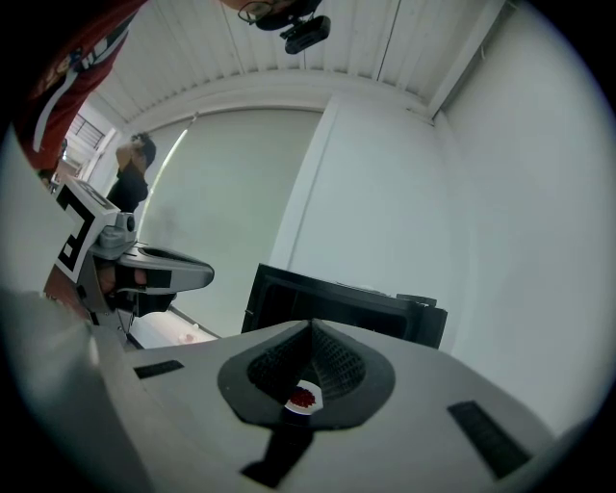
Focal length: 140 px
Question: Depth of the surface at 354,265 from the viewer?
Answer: 0.703 m.

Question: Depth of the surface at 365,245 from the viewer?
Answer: 0.727 m.

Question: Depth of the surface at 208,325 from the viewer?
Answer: 0.734 m.

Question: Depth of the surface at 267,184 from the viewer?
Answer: 0.943 m.

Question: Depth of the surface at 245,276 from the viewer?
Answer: 0.793 m.

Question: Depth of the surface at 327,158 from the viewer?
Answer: 0.901 m.

